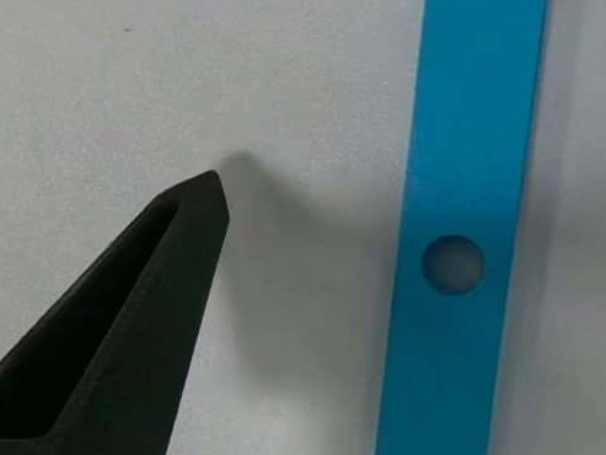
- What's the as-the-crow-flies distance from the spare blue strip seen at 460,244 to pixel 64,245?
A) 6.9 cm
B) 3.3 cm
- A
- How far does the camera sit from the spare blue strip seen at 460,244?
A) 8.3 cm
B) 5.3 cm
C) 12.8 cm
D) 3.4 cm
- C
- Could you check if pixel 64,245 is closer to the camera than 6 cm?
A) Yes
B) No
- B
